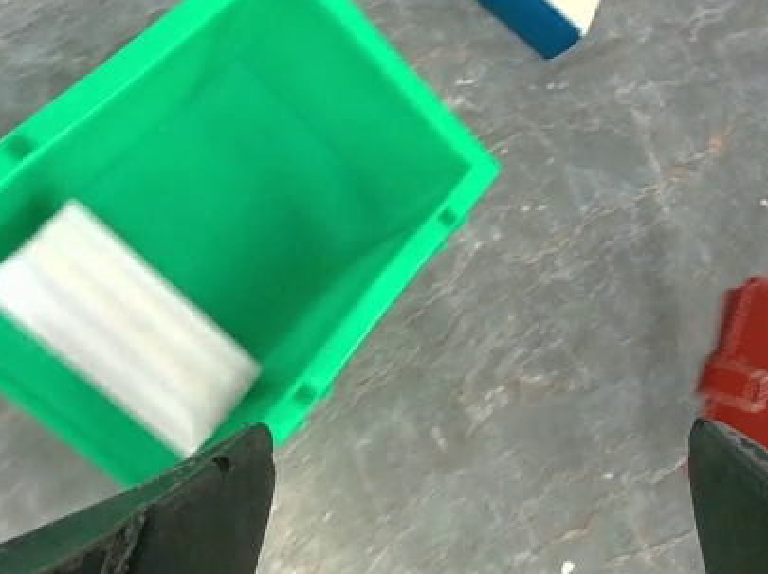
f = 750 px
ok so the green plastic bin at column 384, row 82 and the blurred white block at column 118, row 328, which one is further away from the camera in this shot
The green plastic bin is farther.
